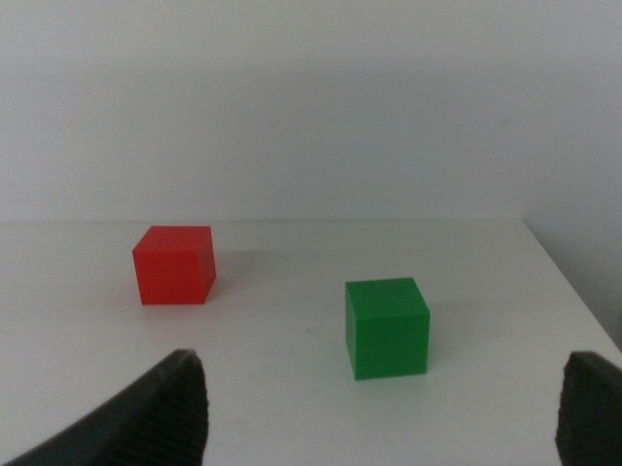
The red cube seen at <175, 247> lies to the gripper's left.
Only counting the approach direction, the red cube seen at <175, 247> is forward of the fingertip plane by 346 mm.
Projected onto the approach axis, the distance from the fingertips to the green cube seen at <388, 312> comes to 250 mm.
